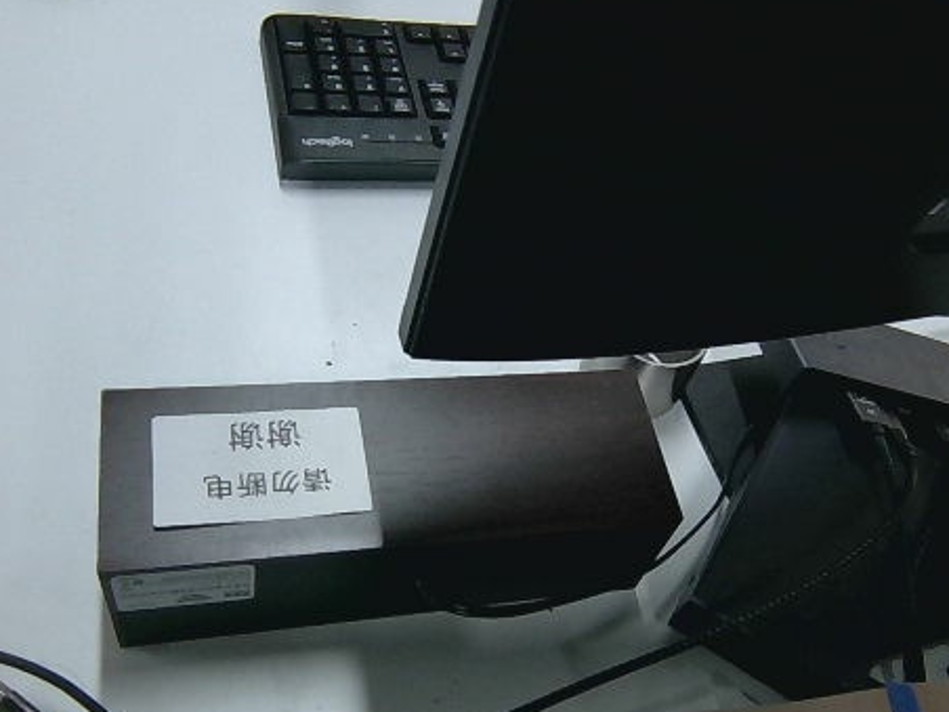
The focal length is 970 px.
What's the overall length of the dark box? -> It's about 8.8 inches long.
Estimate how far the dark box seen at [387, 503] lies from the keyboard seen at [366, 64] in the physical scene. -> They're about 13.9 inches apart.
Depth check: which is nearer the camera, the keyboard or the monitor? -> It's the monitor.
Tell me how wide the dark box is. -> Approximately 3.9 inches.
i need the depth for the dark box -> Somewhere near 15.0 inches.
